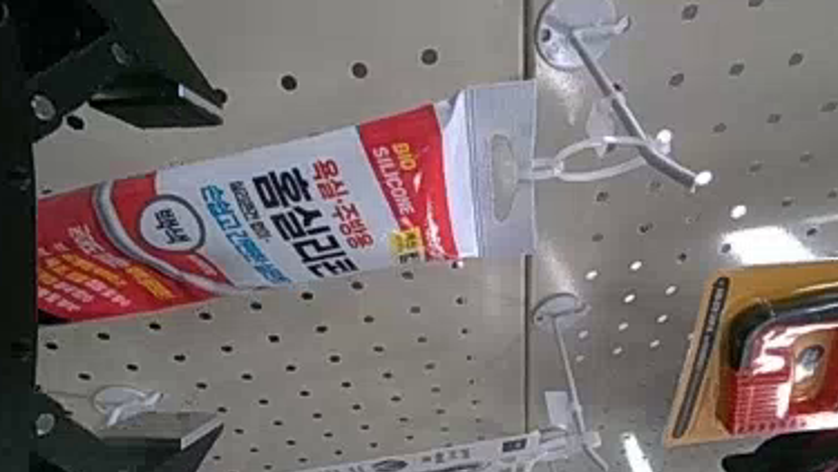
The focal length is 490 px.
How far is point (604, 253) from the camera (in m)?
0.290
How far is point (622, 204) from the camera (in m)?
0.266
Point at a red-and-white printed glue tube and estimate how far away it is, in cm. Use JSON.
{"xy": [347, 202], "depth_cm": 12.2}
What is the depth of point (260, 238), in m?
0.123
